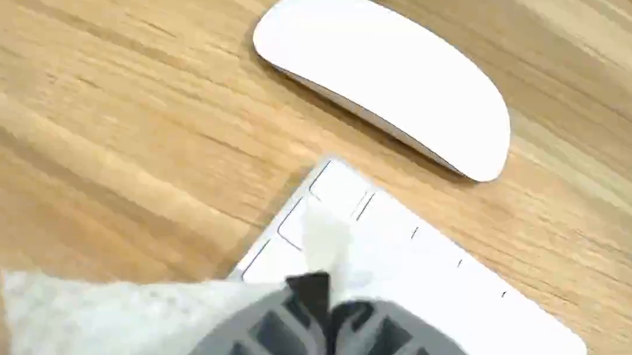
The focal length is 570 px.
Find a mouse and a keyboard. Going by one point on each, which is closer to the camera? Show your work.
Mouse: at (344, 45), depth ≈ 22.1 cm
Keyboard: at (516, 344), depth ≈ 18.3 cm
Depths: 18.3 < 22.1
Closer to the camera: keyboard
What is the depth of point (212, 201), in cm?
18.1
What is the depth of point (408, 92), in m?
0.216
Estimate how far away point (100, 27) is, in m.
0.206
